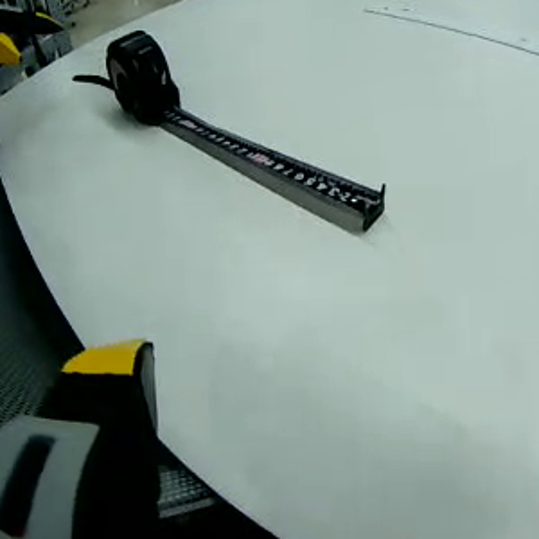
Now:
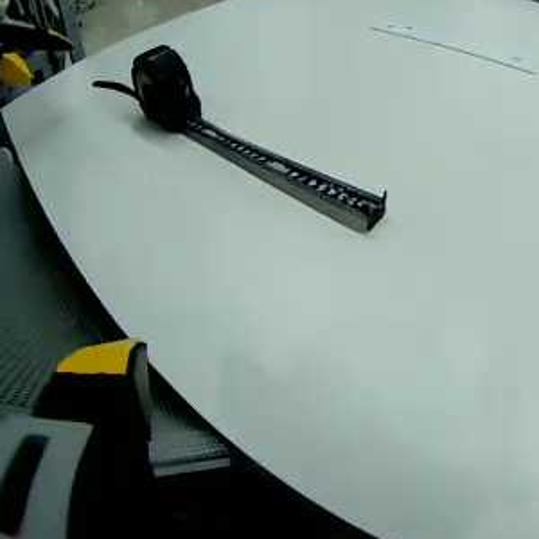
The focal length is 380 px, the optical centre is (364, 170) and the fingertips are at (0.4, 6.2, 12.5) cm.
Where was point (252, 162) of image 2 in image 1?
[233, 155]
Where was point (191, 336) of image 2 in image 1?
[175, 348]
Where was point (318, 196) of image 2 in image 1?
[307, 192]
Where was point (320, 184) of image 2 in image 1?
[308, 177]
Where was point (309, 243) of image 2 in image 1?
[296, 246]
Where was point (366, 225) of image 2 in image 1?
[362, 224]
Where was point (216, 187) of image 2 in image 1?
[197, 184]
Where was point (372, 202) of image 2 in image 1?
[369, 197]
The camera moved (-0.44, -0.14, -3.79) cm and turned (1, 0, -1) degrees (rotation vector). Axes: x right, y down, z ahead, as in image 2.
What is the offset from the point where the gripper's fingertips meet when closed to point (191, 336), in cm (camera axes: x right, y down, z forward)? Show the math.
In image 1: (175, 348)
Lens distortion: too large to triangulate
Estimated depth ≈ 20.6 cm
Right of the camera ≈ -11.0 cm
Down from the camera ≈ 10.6 cm
From the fingertips = (right, down, depth) − fingertips = (-11.0, 10.6, 20.6) − (0.4, 6.2, 12.5) = (-11.4, 4.4, 8.1) cm
Between the fingers? no
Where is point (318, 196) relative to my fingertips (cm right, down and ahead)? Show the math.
In image 1: (307, 192)
Lens distortion: too large to triangulate
Estimated depth ≈ 29.7 cm
Right of the camera = (x − centre x) × depth ÷ focal length = (318 − 364) × 29.7 ÷ 380 = -3.6 cm
Down from the camera = (y − centre y) × depth ÷ focal length = (196 − 170) × 29.7 ÷ 380 = 2.0 cm
From the fingertips = (right, down, depth) − fingertips = (-3.6, 2.0, 29.7) − (0.4, 6.2, 12.5) = (-4.0, -4.2, 17.2) cm
Between the fingers? no
